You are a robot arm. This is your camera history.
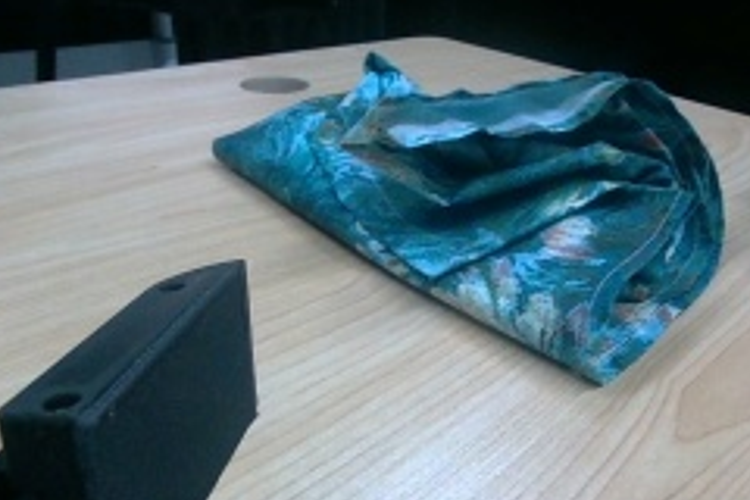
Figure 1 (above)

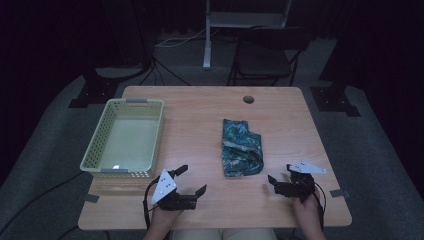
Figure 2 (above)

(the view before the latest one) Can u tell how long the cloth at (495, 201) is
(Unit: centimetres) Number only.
18.6
